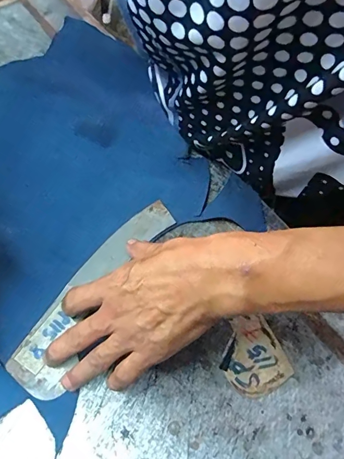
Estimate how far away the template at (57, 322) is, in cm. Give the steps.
Edge pixels: (163, 205), (25, 391)
Physical size ≈ 21.8 cm
Apparent size = sqrt((163 - 25)^2 + (391 - 205)^2) = 232 px
Focal length ≈ 380 px
Distance from the camera = focal length * physical size / apparent size = 380 * 21.8 / 232 = 35.7 cm
